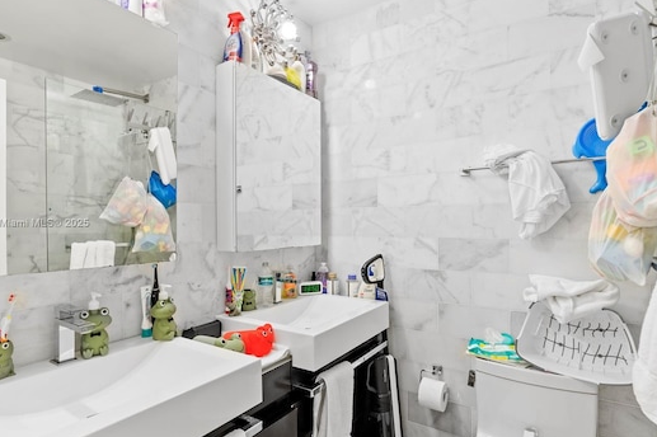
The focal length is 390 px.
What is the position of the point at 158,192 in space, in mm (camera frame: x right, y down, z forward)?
(-634, -97, 1453)

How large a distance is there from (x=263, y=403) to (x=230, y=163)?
0.97 metres

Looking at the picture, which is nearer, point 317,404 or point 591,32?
point 591,32

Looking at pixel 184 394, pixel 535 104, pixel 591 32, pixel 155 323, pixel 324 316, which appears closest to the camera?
pixel 184 394

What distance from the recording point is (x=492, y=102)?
5.81 feet

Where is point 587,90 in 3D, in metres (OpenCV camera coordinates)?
(1.05, -0.52, 1.56)

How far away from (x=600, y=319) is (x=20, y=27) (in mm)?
2190

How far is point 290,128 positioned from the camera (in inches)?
79.1

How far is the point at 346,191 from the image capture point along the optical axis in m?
2.21

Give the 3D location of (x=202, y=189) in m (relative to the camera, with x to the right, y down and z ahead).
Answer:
(-0.53, -0.12, 1.65)

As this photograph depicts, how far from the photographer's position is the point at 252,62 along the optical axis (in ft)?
5.99

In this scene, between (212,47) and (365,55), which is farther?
(365,55)

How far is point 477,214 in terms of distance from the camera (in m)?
1.79

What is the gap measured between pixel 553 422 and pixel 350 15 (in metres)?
2.18

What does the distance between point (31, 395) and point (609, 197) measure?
173cm

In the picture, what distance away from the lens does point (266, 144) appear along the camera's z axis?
6.13 ft

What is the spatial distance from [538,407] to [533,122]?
3.80 ft

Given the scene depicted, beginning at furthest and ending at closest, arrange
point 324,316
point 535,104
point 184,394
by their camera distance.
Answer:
point 324,316 > point 535,104 > point 184,394

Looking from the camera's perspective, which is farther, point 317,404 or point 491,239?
point 491,239

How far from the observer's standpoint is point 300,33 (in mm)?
2243

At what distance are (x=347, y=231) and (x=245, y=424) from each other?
123 cm

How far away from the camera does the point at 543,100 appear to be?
65.2 inches

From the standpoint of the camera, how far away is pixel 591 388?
4.49ft
